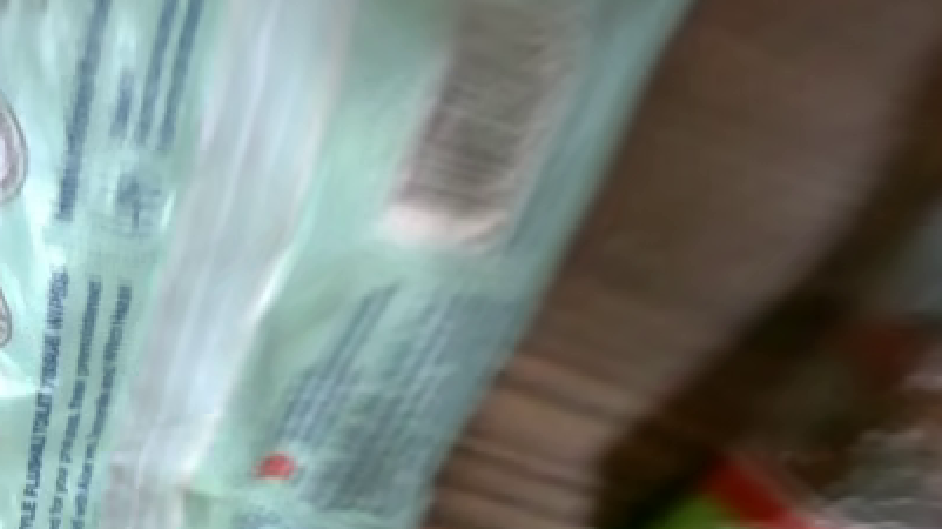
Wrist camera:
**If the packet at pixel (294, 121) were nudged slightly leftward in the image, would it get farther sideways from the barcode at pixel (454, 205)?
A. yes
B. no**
A. yes

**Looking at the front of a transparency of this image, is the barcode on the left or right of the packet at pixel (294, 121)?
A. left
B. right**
B. right

